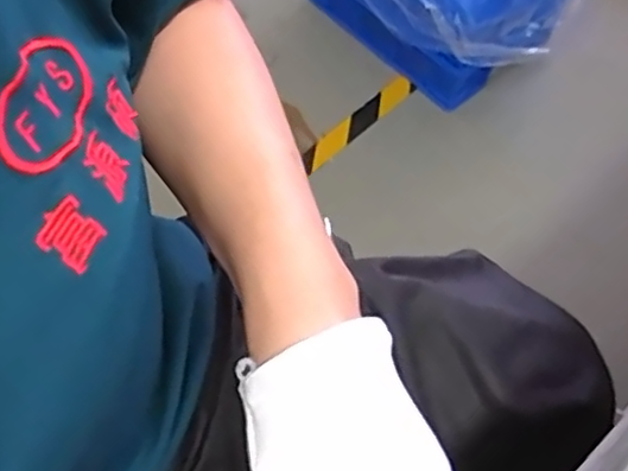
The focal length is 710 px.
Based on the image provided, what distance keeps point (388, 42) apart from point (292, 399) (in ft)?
3.621

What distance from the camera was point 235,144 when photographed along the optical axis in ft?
0.947

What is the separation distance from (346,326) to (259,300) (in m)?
0.032

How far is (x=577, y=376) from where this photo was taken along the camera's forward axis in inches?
18.55

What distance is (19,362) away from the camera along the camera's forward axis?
19.3 centimetres

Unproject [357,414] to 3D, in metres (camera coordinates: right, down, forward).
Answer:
(0.015, 0.061, 0.252)

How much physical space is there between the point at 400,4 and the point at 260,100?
841 millimetres

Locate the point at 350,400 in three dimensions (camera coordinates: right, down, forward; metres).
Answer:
(0.013, 0.056, 0.252)

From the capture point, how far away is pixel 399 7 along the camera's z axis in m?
1.088

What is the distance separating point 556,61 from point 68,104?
1306 millimetres

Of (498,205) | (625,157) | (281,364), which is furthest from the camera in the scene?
(498,205)

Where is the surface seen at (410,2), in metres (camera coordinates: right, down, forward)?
(0.150, -0.363, 1.081)

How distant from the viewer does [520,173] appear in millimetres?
1457

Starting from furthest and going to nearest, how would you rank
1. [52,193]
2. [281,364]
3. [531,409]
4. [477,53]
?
[477,53], [531,409], [281,364], [52,193]

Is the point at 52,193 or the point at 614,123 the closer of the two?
the point at 52,193

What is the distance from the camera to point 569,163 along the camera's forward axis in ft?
4.572

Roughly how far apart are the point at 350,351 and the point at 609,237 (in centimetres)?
124.0

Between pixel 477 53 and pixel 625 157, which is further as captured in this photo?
pixel 625 157

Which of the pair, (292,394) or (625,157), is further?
(625,157)

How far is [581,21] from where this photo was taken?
1367 mm

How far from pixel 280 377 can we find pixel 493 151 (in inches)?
52.67

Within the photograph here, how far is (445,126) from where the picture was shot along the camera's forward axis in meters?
1.547

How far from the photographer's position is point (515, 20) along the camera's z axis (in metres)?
1.070
